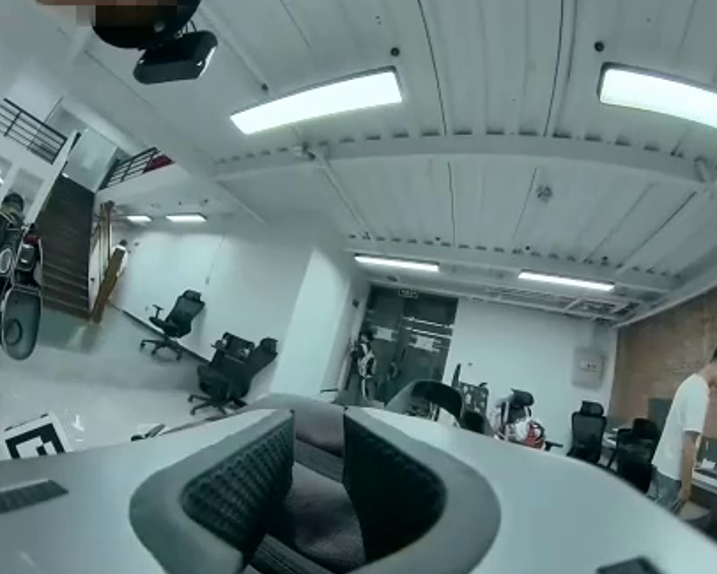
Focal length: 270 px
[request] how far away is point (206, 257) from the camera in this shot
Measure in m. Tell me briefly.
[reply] 4.2 metres or so.
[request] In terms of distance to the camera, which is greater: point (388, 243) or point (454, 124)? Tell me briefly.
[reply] I think point (388, 243).
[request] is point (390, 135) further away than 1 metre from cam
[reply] Yes.
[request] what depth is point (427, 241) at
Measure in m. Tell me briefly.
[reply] That's 3.9 metres.
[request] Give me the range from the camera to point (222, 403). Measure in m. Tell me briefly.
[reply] Point (222, 403) sits about 2.8 metres away.
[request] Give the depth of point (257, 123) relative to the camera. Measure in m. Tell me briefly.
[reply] 1.6 metres, roughly.
